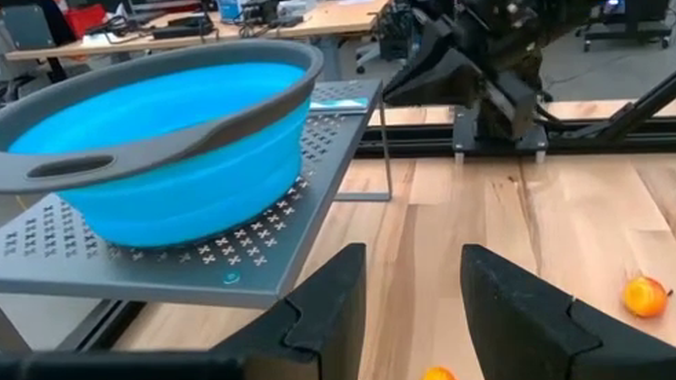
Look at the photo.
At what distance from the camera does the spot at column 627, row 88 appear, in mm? 2612
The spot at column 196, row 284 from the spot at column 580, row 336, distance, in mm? 216
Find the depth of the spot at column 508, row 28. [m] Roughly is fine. 0.36
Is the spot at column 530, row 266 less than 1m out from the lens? yes
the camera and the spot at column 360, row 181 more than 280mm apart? yes
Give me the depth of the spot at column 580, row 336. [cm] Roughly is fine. 6
